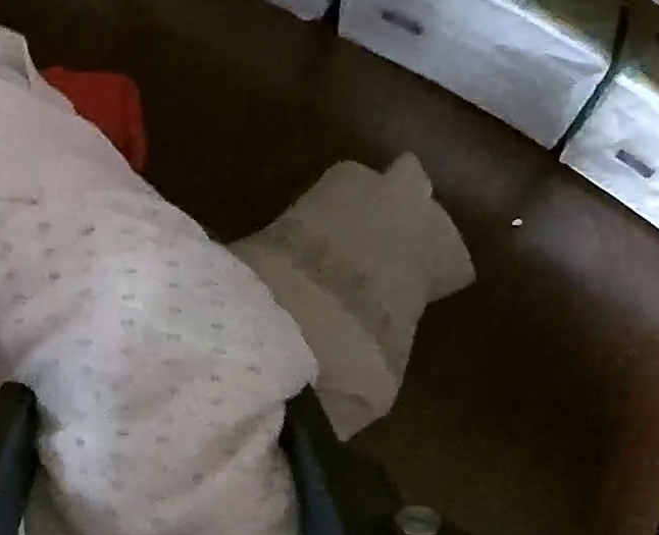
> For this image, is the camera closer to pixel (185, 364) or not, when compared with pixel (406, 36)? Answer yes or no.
Yes.
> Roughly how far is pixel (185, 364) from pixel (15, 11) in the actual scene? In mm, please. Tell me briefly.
The distance is about 195 mm.
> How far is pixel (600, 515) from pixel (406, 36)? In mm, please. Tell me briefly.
Approximately 171 mm.
